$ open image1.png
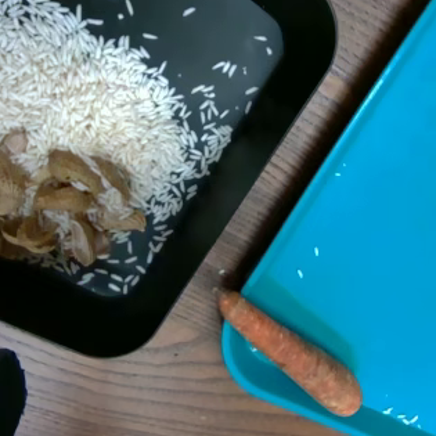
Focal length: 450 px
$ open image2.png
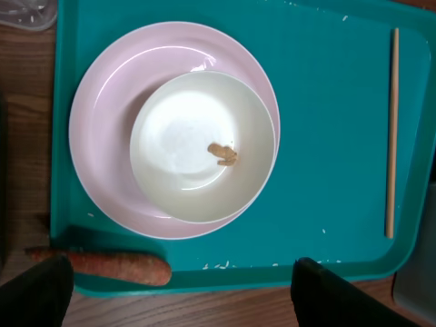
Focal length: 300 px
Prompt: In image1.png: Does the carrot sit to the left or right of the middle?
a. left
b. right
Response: b

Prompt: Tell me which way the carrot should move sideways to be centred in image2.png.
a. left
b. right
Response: b

